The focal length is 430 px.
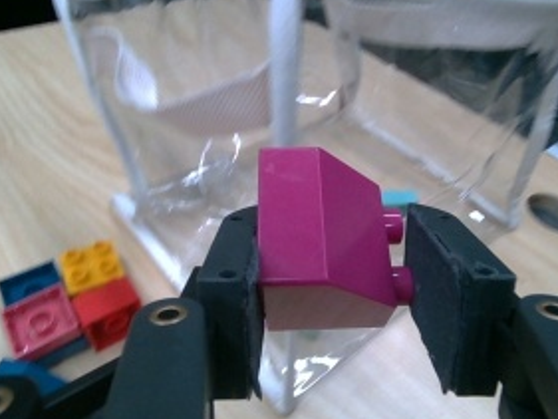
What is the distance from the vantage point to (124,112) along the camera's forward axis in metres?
0.251

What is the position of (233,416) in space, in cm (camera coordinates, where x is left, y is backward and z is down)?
(2.4, -22.9, 11.0)

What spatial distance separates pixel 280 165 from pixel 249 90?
7.9 cm

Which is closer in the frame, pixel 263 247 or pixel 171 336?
pixel 171 336

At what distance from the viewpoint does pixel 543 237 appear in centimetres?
34.1

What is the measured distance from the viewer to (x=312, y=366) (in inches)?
9.84

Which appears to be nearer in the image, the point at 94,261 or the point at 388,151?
the point at 94,261

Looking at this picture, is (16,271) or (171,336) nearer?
(171,336)

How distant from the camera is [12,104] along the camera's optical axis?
408 millimetres

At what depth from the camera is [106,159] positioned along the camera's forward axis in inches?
14.32

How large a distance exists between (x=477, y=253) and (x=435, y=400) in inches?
7.89

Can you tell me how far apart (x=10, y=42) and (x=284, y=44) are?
47.7 centimetres

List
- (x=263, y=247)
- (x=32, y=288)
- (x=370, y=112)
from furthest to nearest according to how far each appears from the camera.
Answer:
1. (x=370, y=112)
2. (x=32, y=288)
3. (x=263, y=247)

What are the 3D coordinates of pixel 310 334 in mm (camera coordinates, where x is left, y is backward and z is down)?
(-20, -264, 77)

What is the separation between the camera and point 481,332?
7.2cm

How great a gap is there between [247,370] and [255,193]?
0.908 ft

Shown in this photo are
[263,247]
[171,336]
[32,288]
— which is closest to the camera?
[171,336]

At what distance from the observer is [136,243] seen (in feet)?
1.002

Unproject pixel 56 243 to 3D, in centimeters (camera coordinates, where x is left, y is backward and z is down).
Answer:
(15.1, -30.1, 2.3)

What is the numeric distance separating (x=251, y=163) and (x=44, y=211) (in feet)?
0.525

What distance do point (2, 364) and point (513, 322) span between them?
227 millimetres

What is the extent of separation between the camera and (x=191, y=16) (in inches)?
8.81

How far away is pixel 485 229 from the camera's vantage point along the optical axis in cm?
34.0
